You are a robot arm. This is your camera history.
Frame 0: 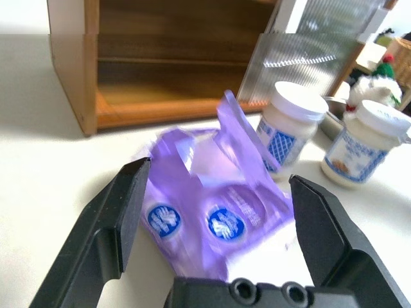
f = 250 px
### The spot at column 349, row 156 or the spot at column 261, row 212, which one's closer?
The spot at column 261, row 212

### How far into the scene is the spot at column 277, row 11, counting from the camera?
0.288 meters

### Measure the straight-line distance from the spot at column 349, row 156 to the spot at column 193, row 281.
0.285 meters

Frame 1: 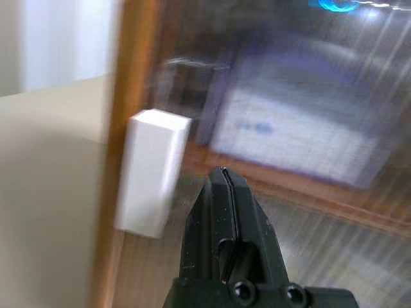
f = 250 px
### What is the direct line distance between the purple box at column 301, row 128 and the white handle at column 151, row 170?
0.069 meters

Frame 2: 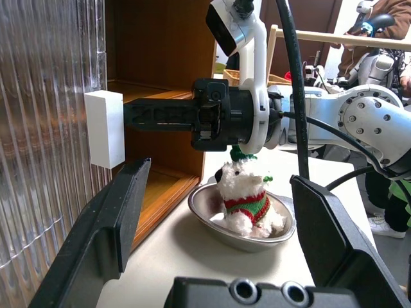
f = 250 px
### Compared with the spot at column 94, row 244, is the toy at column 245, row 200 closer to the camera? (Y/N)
N

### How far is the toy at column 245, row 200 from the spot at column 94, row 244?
0.279 meters

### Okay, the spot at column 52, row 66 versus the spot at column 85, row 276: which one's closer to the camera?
The spot at column 85, row 276

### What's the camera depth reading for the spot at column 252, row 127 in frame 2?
0.213 meters

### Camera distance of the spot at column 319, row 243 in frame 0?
0.084 meters

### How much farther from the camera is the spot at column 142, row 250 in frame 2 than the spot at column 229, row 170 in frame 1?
0.218 meters

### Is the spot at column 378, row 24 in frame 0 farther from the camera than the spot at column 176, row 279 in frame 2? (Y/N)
Y

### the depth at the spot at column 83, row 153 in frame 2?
0.201 meters

